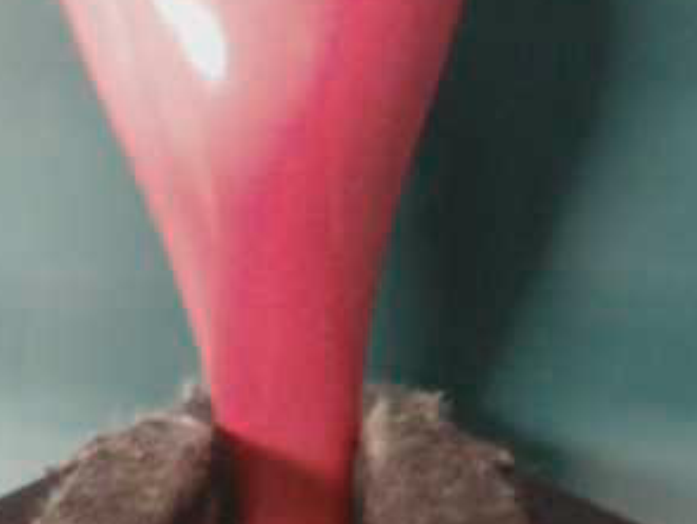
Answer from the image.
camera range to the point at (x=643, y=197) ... 7 inches.
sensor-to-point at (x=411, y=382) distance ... 7 inches.
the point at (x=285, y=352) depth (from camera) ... 6 inches.
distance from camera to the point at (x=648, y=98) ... 7 inches.
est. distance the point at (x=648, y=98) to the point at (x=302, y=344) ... 2 inches.
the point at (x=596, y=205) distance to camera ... 7 inches.
